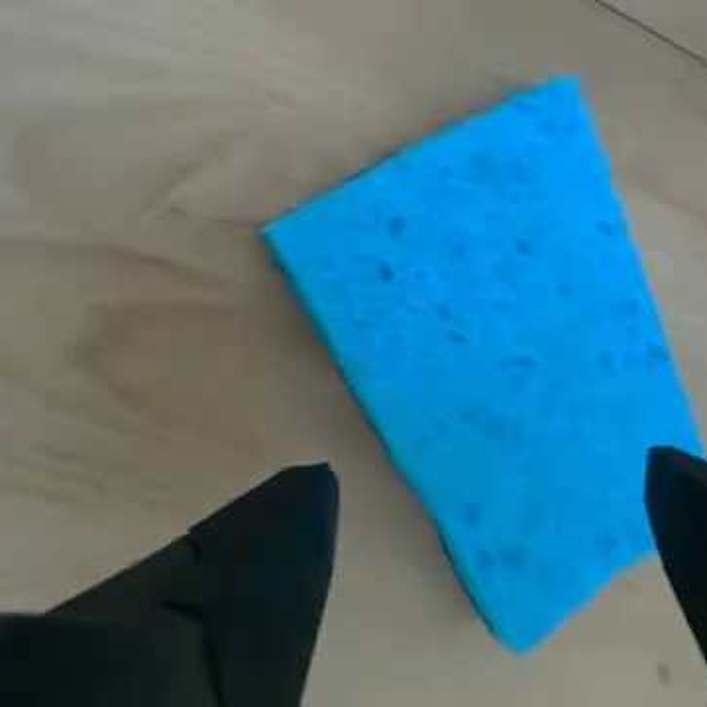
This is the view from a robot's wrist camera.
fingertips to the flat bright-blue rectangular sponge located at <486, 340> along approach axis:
21 mm
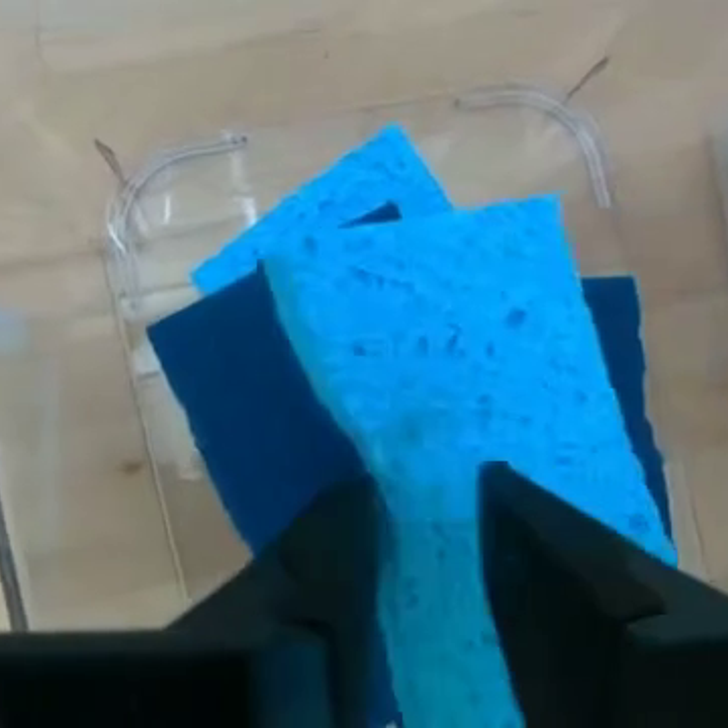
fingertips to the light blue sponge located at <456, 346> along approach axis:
11 mm
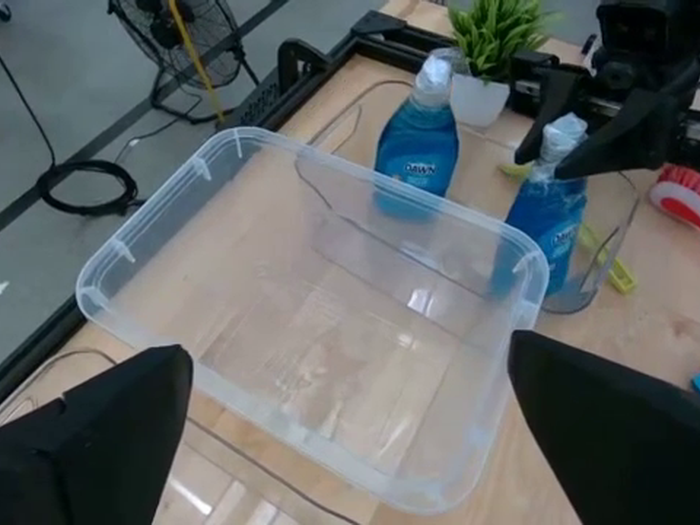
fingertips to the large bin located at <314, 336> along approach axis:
283 mm
